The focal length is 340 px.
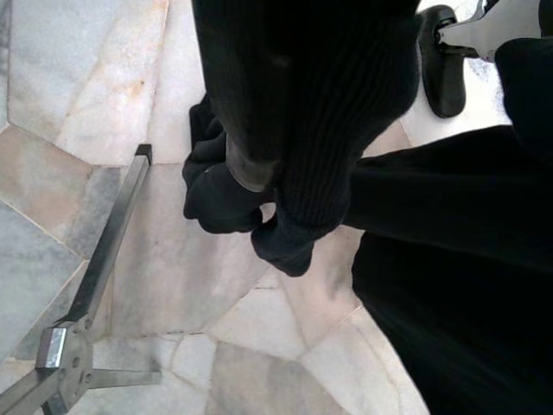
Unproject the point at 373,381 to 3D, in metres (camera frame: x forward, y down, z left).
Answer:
(0.677, 0.334, -0.190)

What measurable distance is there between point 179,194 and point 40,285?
0.29m

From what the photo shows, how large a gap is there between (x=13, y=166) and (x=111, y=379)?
40.7 centimetres

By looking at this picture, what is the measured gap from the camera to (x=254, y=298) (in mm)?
639

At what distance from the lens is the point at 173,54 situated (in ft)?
1.91

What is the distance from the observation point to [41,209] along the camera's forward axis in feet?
1.93

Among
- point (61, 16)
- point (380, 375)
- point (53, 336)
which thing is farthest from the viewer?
point (380, 375)

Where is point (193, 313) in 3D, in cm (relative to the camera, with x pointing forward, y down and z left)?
(62.9, 18.4, 15.6)

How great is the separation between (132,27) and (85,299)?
18.20 inches

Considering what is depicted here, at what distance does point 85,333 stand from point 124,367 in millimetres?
348

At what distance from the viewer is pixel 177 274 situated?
61.7 cm

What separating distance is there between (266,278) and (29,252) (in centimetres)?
41.7

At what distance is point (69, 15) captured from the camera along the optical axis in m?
0.56

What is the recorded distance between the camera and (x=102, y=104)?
0.58 m

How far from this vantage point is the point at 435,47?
1.903 ft

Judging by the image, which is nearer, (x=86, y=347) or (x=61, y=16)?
(x=86, y=347)

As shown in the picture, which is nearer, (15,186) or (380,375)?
(15,186)

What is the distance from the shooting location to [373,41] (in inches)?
2.84

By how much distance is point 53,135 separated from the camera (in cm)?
57.8

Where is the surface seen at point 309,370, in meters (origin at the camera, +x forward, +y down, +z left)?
(0.664, 0.305, -0.062)

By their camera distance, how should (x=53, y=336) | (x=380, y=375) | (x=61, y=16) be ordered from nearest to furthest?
(x=53, y=336) → (x=61, y=16) → (x=380, y=375)

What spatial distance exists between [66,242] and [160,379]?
0.30 m

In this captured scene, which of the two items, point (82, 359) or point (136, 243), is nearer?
point (82, 359)
